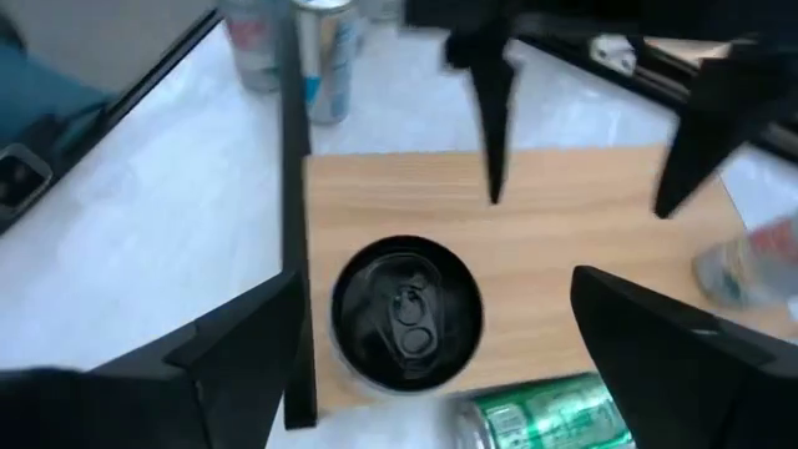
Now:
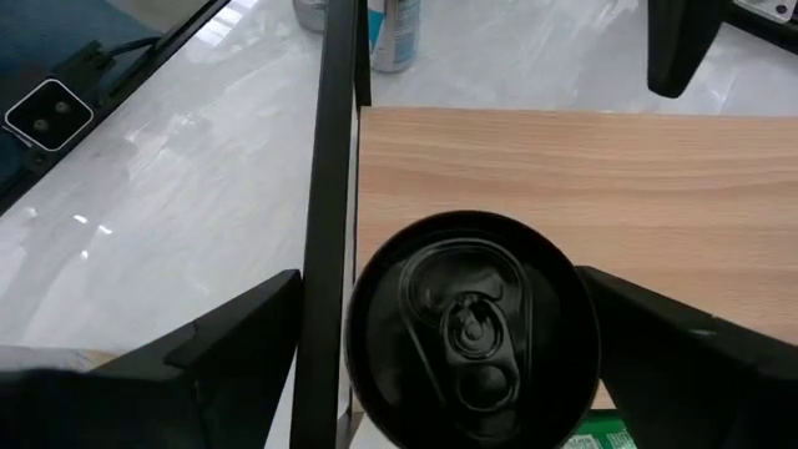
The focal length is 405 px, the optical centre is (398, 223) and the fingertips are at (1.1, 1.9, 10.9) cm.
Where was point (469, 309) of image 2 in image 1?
[405, 295]
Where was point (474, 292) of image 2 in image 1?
[408, 285]
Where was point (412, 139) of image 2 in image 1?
[353, 181]
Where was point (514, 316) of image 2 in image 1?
[432, 299]
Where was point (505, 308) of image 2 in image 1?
[427, 294]
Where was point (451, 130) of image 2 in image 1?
[385, 171]
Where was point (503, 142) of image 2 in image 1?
[426, 178]
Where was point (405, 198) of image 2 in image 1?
[351, 230]
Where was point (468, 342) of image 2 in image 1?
[404, 315]
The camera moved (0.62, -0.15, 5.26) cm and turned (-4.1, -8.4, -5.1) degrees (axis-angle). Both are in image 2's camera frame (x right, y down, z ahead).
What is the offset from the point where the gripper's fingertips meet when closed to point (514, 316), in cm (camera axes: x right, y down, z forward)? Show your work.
Same point in image 1: (432, 299)
Lens distortion: small
Corrected for the turn = (432, 299) rotated by (4.1, 8.4, 5.1) degrees = (486, 276)
Disparity in y = 276 - 316 = -40 px
Pixels from centre = 276 - 223 = 53 px
Depth = (focal length × move down - pixels from centre × move ahead) / disparity = (405 × (-0.15) - 53 × 5.26) / (-40) = (-60.75 - 278.78) / (-40) = -339.53 / (-40) = 8.5 cm
Right of the camera = (x - centre x) × depth / focal length = (514 - 398) × 8.5 / 405 = 2.4 cm
Down from the camera = (y - centre y) × depth / focal length = (316 - 223) × 8.5 / 405 = 2.0 cm
From the fingertips = (right, down, depth) - fingertips = (2.4, 2.0, 8.5) - (1.1, 1.9, 10.9) = (1.3, 0.1, -2.4) cm
Would closing now pinch that exact spot? yes
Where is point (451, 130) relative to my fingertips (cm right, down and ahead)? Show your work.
Same point in image 1: (385, 171)
Lens distortion: small, but the point shifts too little to triangulate reliably
Depth by eye ≈ 28.1 cm
Right of the camera = (x - centre x) × depth / focal length = (451 - 398) × 28.1 / 405 = 3.7 cm
Down from the camera = (y - centre y) × depth / focal length = (130 - 223) × 28.1 / 405 = -6.5 cm
From the fingertips = (right, down, depth) - fingertips = (3.7, -6.5, 28.1) - (1.1, 1.9, 10.9) = (2.6, -8.4, 17.2) cm
Would closing now pinch that exact spot? no
